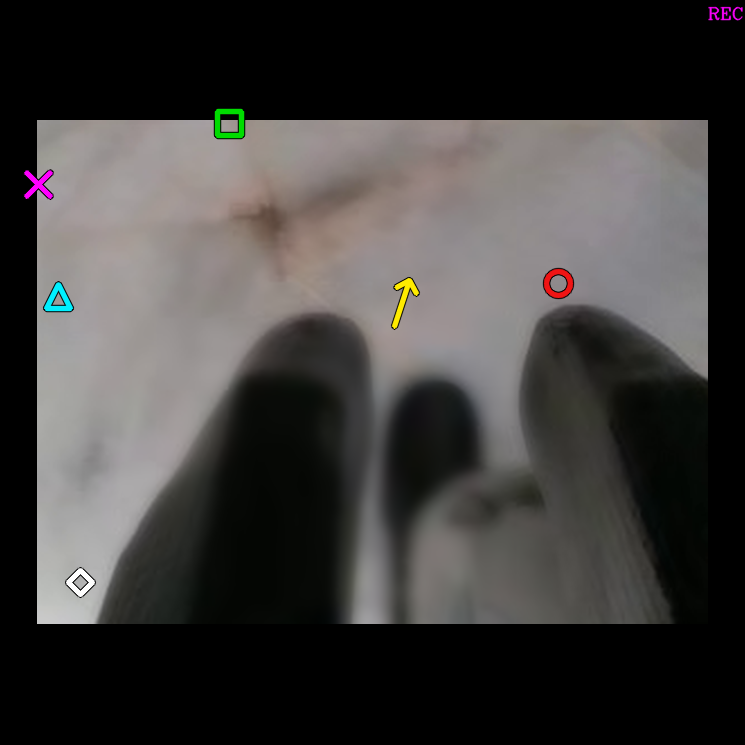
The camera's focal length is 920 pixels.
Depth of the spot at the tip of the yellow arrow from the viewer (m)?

approximately 0.65 meters

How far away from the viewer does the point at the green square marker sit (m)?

approximately 0.66 meters

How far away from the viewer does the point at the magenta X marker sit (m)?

approximately 0.66 meters

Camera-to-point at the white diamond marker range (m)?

approximately 0.67 meters

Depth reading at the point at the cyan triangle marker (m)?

approximately 0.66 meters

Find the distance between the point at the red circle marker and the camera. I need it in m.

approximately 0.65 meters

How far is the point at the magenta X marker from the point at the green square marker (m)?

approximately 0.15 meters

